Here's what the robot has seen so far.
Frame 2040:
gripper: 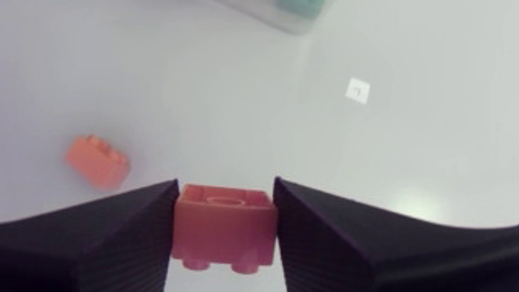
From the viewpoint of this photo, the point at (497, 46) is 26.1 centimetres away.
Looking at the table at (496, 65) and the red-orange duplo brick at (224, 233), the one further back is the table.
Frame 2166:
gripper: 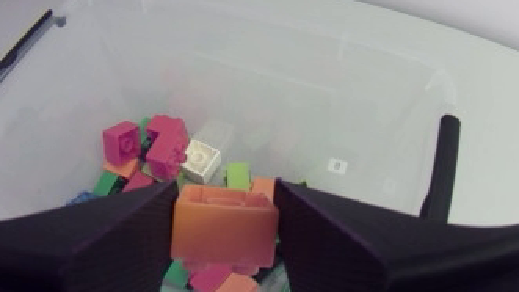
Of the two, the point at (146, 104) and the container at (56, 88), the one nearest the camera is the container at (56, 88).
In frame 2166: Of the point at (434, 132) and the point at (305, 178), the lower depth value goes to the point at (434, 132).
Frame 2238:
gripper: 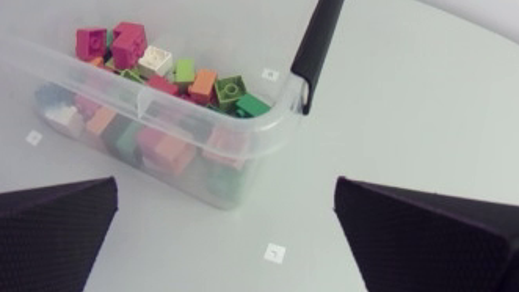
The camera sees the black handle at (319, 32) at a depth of 18.9 centimetres.
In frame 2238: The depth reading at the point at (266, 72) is 36.1 centimetres.
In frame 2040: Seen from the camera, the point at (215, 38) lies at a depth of 24.3 centimetres.
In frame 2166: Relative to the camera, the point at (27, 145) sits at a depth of 23.6 centimetres.
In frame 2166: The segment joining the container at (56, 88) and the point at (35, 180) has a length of 8.0 centimetres.
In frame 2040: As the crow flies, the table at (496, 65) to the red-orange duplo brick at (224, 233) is 28.4 centimetres.
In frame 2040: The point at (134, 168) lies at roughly 22.7 centimetres from the camera.
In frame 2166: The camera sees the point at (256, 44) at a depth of 22.2 centimetres.
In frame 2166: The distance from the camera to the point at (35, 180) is 25.3 centimetres.
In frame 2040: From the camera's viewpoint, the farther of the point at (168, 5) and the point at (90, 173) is the point at (168, 5).
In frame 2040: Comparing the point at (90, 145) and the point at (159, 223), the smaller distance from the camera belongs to the point at (159, 223).
